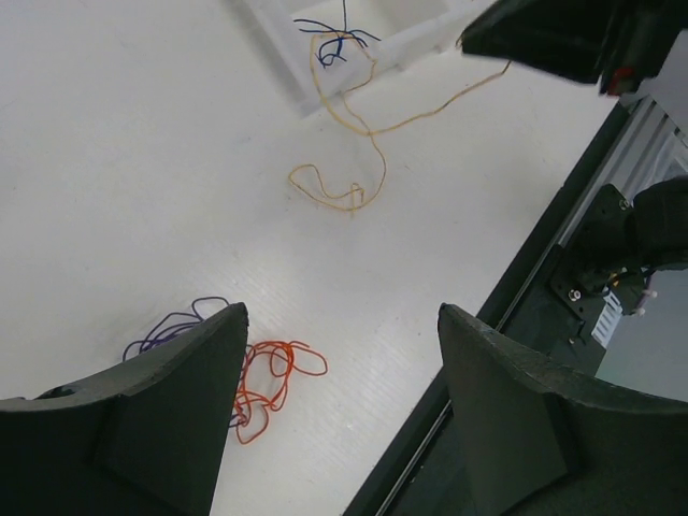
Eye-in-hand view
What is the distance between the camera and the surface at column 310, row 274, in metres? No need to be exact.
0.41 m
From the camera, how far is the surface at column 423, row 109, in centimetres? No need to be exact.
49 cm
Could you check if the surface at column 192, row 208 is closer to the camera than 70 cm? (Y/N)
Y
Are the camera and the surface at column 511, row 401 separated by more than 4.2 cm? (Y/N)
Y
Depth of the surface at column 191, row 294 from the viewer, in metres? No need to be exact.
0.36 m
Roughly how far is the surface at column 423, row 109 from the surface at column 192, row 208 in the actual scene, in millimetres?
288 mm
